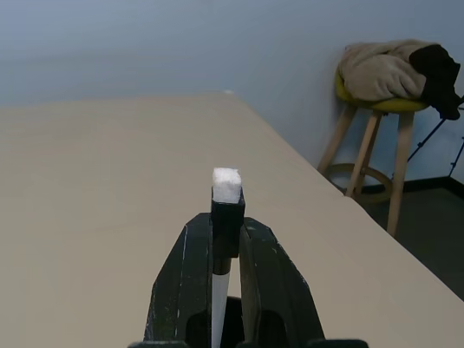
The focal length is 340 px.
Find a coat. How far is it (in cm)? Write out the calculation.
Pixel: (391, 71)
Opposite edges: (397, 97), (409, 40)
Apparent size = sqrt((409 - 397)^2 + (97 - 40)^2) = 58 px
Physical size ≈ 20.2 cm
Depth = focal length * physical size / apparent size = 340 * 20.2 / 58 = 118.4 cm
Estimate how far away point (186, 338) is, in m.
0.073
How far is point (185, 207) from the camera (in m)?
0.485
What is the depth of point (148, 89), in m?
1.286
